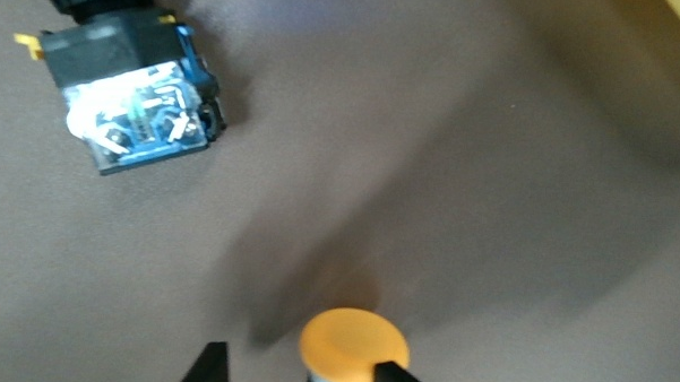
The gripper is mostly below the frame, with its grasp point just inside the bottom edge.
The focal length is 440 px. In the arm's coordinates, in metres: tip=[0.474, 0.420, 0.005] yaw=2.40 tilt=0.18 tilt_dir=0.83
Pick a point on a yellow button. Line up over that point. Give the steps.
Yellow button: at (351, 369)
Spot straight below the gripper: (307, 366)
Error right in the image ≈ 0.016 m
Error up in the image ≈ 0.016 m
Image right, in the arm's axes = (cos(yaw), sin(yaw)) = (cos(2.40), sin(2.40)) = (-0.737, 0.675)
Image up, in the arm's axes = (-sin(yaw), cos(yaw)) = (-0.675, -0.737)
Move = error right × image right + error up × image up = 0.016 × (-0.737, 0.675) + 0.016 × (-0.675, -0.737) = (-0.023, -0.001) m
Goal = tip + move = (0.474, 0.420) + (-0.023, -0.001) = (0.451, 0.419) m
Length of the move = √((-0.023)² + (-0.001)²) = 0.023 m
Lined up before moving (within 0.02 m)? 0.023 ≥ 0.02, so no
